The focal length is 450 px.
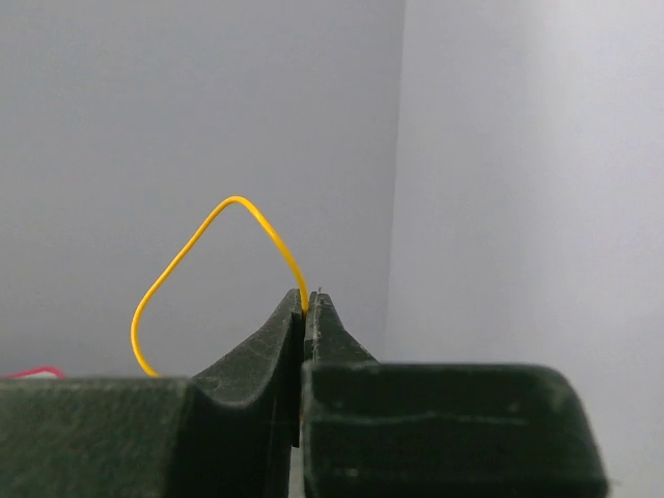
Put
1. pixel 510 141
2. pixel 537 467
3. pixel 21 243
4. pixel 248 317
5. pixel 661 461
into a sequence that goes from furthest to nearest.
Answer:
pixel 248 317, pixel 21 243, pixel 510 141, pixel 661 461, pixel 537 467

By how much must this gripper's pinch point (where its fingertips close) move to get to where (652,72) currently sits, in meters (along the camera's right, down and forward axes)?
(0.237, -0.145, 0.172)

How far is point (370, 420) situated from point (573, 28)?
43.9cm

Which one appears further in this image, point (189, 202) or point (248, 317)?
point (248, 317)

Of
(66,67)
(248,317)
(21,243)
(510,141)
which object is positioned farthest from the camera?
(248,317)

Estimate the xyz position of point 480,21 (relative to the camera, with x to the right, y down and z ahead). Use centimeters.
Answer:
(15.4, -23.6, 46.5)

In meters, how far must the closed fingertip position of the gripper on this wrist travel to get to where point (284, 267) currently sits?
0.536

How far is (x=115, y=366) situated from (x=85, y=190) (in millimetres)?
257

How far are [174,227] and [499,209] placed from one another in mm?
403

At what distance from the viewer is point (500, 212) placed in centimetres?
48.8

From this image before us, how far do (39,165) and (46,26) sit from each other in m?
0.150

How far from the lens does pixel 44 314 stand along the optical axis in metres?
0.568

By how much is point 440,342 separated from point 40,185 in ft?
1.807

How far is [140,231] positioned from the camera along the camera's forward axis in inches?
22.74

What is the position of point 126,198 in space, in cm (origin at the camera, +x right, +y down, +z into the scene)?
(-25.8, -6.3, 55.8)

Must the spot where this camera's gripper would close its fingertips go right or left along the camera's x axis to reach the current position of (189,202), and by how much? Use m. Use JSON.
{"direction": "left", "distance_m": 0.180}

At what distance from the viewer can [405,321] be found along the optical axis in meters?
0.728

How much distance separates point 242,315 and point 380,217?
10.30 inches

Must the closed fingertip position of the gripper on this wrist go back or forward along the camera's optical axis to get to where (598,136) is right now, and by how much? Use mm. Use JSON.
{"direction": "forward", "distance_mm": 219}

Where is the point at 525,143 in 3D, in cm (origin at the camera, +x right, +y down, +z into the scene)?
(18.8, -10.3, 43.9)

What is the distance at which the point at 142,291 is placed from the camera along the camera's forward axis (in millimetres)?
607

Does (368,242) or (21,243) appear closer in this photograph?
(21,243)

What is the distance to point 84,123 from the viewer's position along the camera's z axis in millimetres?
514

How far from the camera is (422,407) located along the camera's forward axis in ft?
0.105

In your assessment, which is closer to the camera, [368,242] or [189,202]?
[189,202]

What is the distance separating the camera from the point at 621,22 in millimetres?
335

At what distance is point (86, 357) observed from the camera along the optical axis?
611 mm
